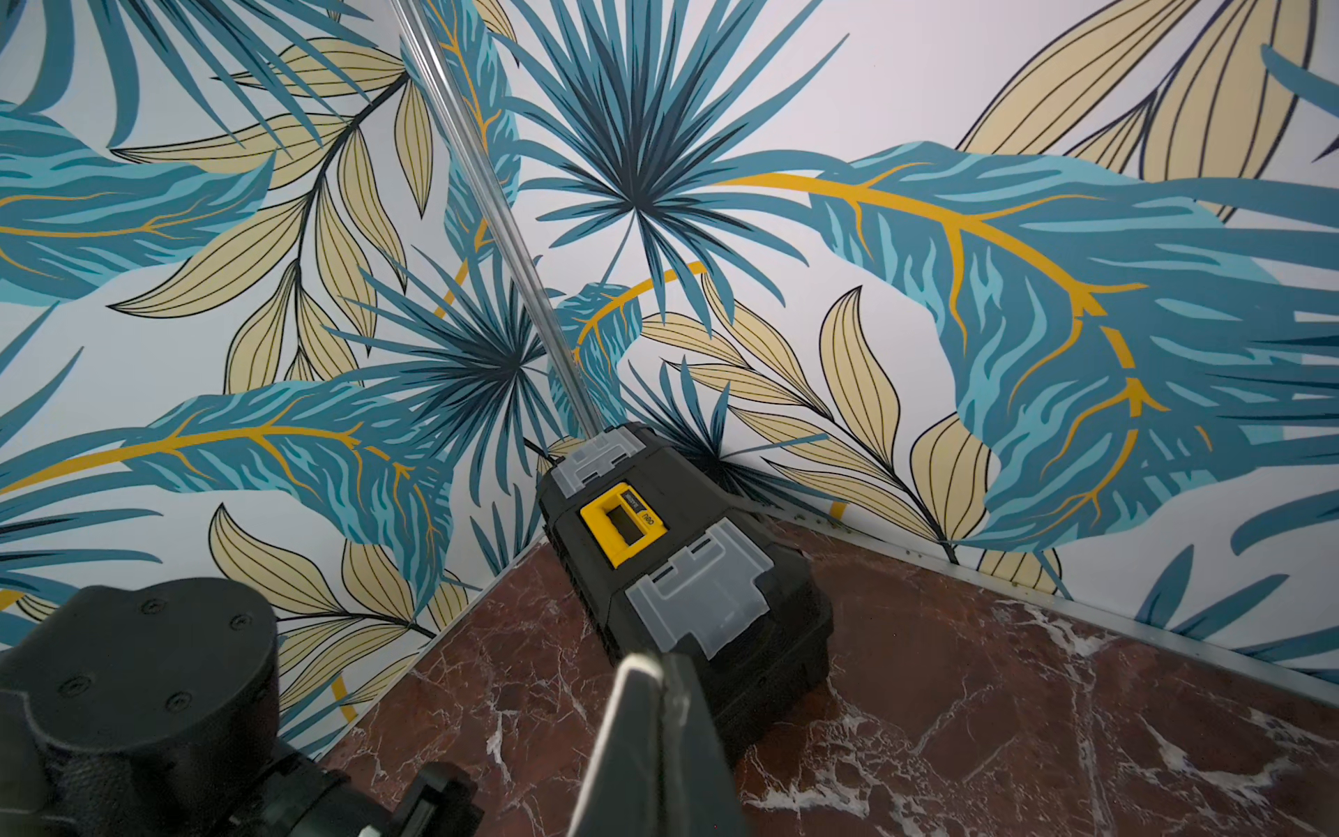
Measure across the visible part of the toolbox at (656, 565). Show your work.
Real size ≈ 41.6 cm
Edges: (547, 473), (805, 691)
Size in pixels = √((805 - 547)² + (691 - 473)²) = 338 px
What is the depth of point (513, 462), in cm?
89.8
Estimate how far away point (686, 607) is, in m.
0.439
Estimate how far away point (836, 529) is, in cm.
69.9
